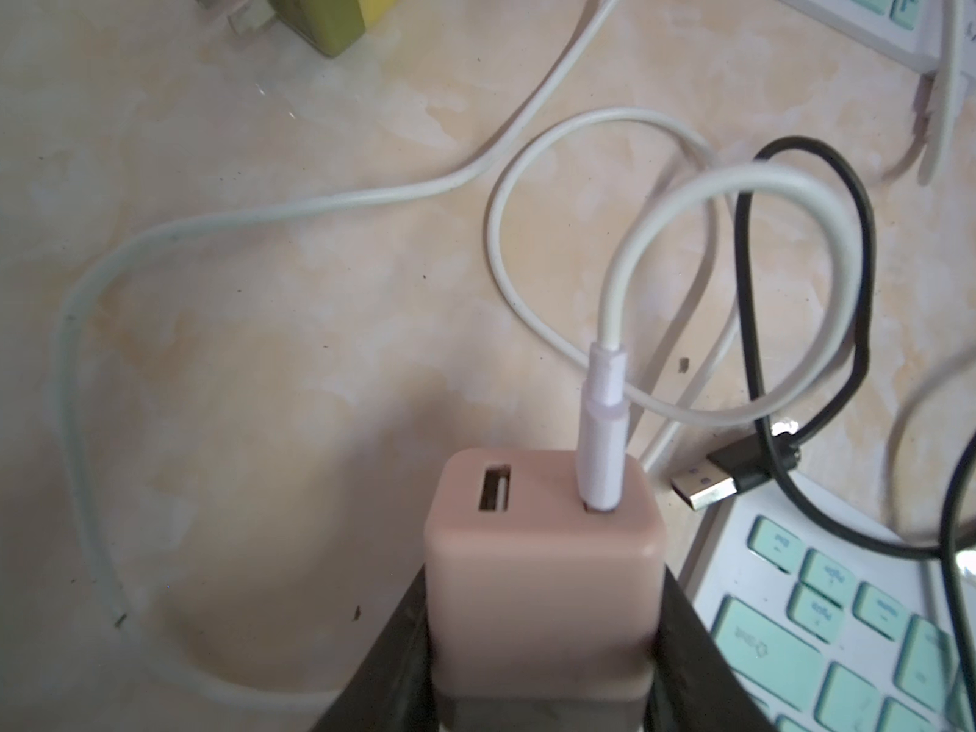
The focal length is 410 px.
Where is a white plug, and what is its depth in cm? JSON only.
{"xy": [602, 444], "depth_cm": 6.1}
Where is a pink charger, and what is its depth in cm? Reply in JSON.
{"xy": [540, 526], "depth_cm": 6.1}
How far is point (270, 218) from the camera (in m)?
0.114
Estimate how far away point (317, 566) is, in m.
0.101
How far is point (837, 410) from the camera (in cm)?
11.7
